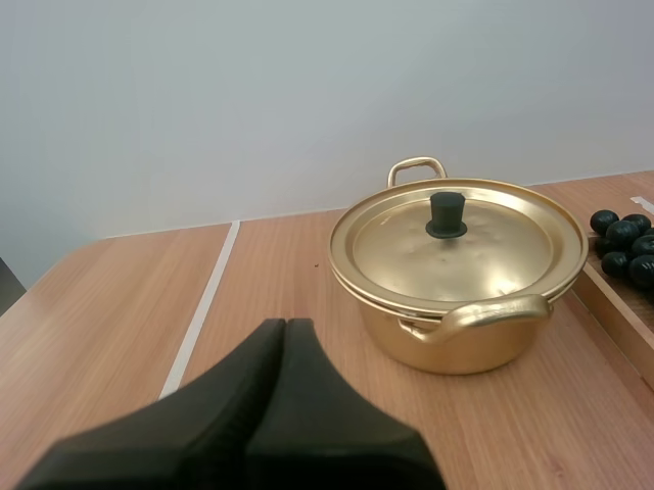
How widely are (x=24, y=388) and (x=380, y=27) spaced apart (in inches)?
17.60

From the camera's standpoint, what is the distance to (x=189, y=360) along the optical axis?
31.2cm

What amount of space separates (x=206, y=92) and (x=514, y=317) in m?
0.38

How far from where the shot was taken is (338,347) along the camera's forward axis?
0.30m

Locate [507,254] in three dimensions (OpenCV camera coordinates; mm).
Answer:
(109, 7, 250)

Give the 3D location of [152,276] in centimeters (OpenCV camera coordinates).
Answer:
(-19.6, 3.5, 42.8)

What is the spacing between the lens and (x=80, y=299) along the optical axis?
0.41 metres

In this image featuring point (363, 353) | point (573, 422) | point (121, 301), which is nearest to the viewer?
point (573, 422)

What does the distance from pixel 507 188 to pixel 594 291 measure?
99 millimetres

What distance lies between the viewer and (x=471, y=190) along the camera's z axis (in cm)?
32.8

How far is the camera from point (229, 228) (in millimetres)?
501

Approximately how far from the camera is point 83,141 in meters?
0.45

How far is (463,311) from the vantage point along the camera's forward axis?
7.57 inches

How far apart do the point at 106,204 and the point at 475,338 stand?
0.47 meters

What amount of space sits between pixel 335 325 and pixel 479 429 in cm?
13.2

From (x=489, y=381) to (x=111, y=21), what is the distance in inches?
18.31

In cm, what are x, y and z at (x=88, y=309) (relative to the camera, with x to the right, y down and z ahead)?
(-24.3, 6.5, 38.9)

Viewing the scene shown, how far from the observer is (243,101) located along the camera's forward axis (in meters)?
0.43

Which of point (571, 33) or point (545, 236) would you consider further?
point (571, 33)

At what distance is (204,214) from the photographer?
19.98 inches

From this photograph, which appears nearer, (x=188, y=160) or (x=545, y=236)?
(x=545, y=236)

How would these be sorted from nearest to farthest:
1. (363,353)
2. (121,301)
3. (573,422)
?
(573,422)
(363,353)
(121,301)
